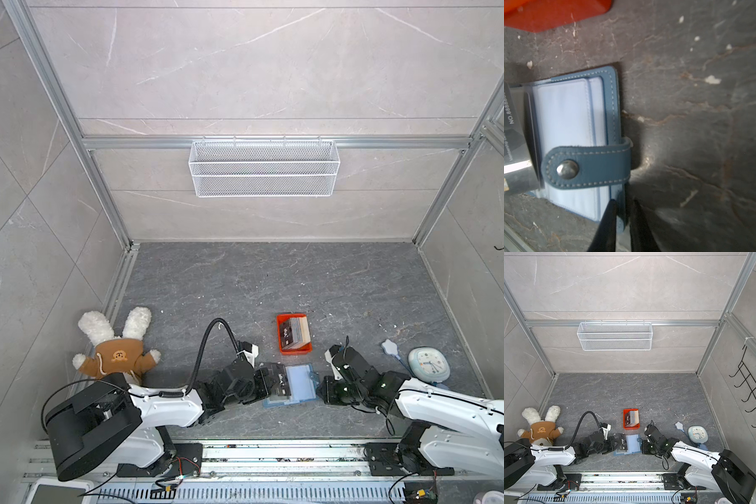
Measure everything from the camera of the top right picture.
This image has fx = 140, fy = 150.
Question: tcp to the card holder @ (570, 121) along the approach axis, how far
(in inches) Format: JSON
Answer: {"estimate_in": 1.2}

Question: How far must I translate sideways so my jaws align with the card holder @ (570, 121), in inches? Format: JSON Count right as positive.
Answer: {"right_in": -1.5}

